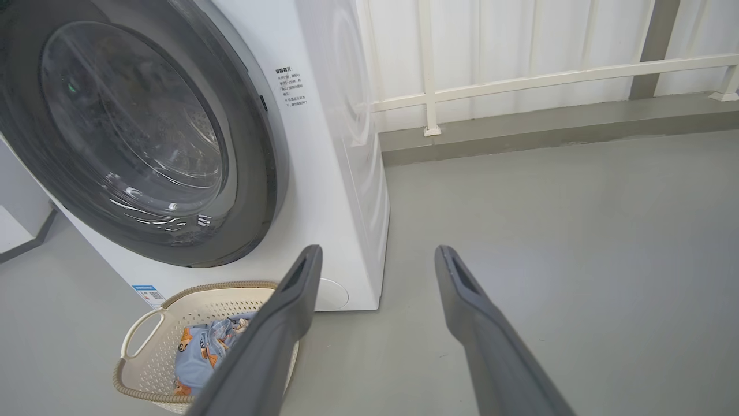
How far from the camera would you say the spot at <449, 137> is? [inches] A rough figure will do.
about 45 inches
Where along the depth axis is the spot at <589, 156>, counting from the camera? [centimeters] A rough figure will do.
about 97 centimeters
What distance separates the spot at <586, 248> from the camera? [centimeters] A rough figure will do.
about 64 centimeters
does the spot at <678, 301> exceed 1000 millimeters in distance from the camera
no
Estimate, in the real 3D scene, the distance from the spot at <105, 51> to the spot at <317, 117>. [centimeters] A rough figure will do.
about 32 centimeters
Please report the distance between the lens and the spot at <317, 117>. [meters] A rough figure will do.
about 0.37 meters
